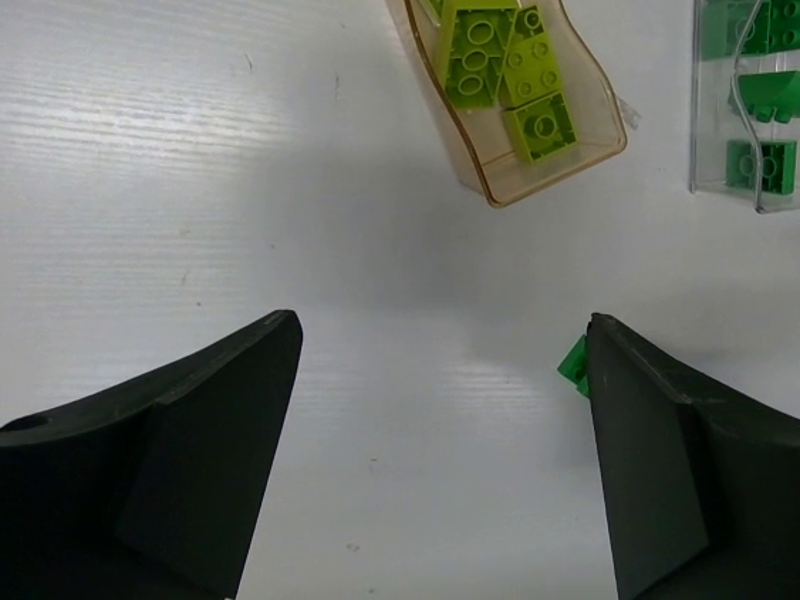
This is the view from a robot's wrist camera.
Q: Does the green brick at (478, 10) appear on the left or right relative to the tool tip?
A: right
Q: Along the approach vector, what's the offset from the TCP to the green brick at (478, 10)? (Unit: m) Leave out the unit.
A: 0.171
